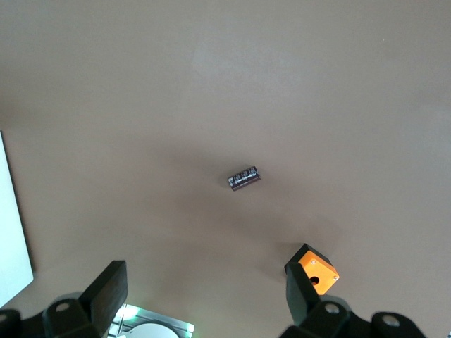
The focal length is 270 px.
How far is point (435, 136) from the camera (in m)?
0.535
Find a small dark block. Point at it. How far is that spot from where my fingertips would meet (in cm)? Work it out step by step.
Where the fingertips would meet: pixel (209, 269), depth ~ 16.4 cm
Small dark block: pixel (248, 176), depth ~ 54.3 cm
Ahead = object depth - fingertip depth = 54.3 - 16.4 = 37.9 cm
Right of the fingertips ~ 5.3 cm
Down from the fingertips ~ -4.7 cm
Distance = sqrt(ahead**2 + right**2 + down**2) = sqrt(37.9**2 + 5.3**2 + (-4.7)**2) = 38.6 cm
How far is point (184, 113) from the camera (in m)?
0.544
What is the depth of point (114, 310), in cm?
13.1
